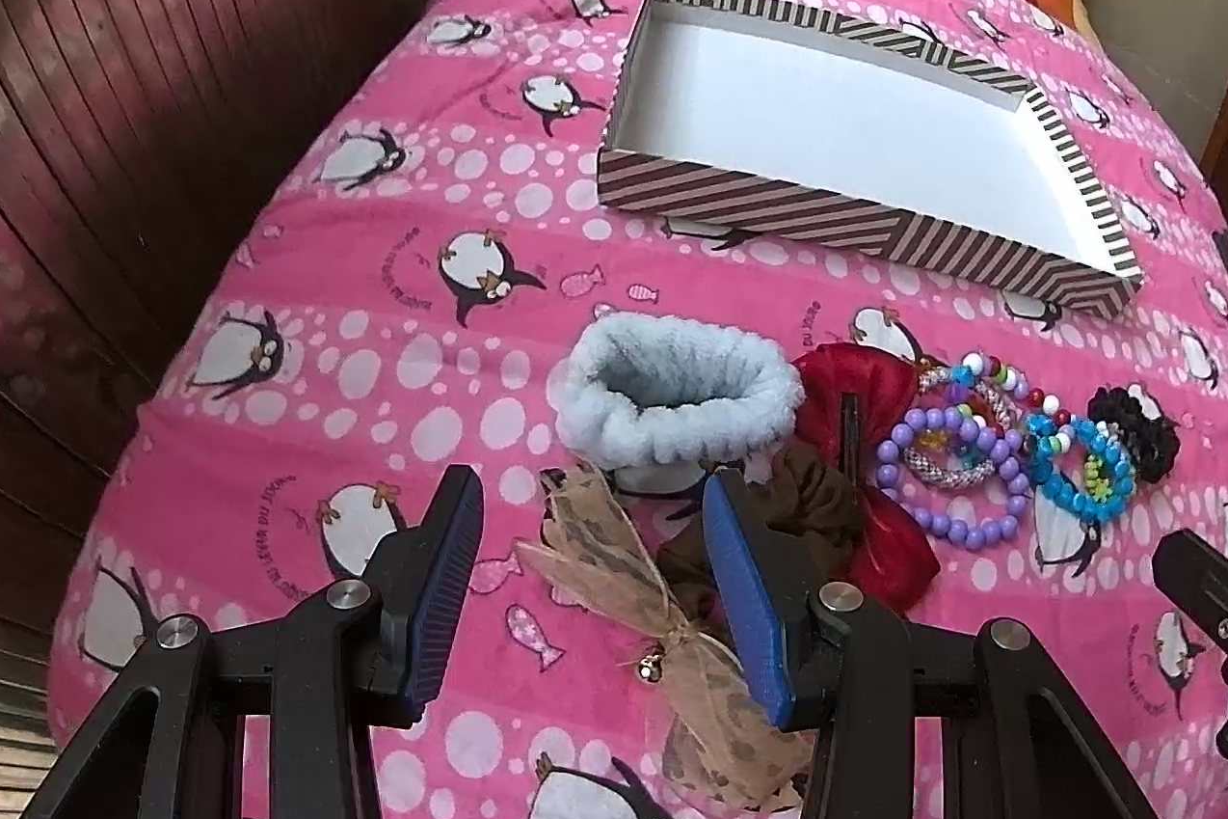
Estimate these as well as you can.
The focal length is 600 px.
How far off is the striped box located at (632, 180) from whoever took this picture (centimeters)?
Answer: About 27.2 centimeters
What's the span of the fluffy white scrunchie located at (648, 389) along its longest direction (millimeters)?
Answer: About 80 millimeters
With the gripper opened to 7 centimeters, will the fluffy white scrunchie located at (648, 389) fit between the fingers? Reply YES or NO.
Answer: YES
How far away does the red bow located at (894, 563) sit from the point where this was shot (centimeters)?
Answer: About 18.2 centimeters
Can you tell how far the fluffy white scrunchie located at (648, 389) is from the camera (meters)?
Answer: About 0.202 meters
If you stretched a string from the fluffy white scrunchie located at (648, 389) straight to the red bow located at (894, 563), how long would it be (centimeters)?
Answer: About 11.1 centimeters
